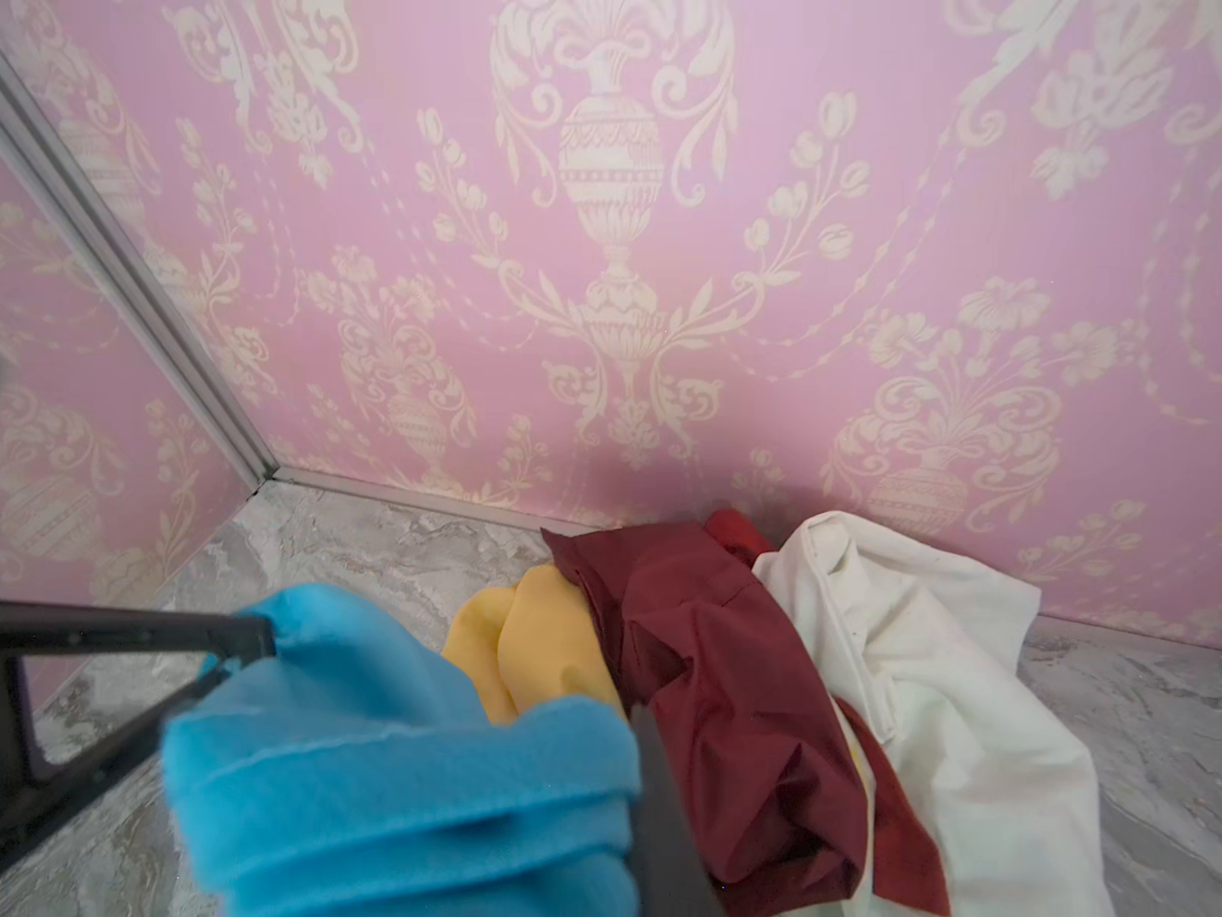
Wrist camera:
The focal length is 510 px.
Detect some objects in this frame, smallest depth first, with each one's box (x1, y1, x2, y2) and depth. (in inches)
dark red cloth: [542, 524, 868, 917]; 11.5 in
dark red cloth: [836, 698, 951, 917]; 12.1 in
white cloth: [754, 512, 1114, 917]; 14.4 in
yellow cloth: [442, 564, 623, 724]; 15.6 in
dark red cloth: [703, 508, 777, 566]; 19.4 in

